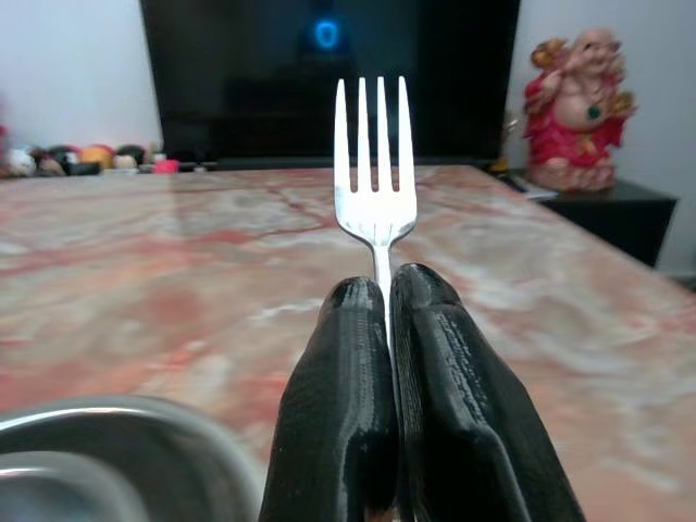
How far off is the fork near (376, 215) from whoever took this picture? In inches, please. Somewhere near 5.0 in.
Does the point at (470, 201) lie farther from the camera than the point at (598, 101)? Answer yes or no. no
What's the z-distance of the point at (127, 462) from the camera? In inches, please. Looks like 6.7 in.
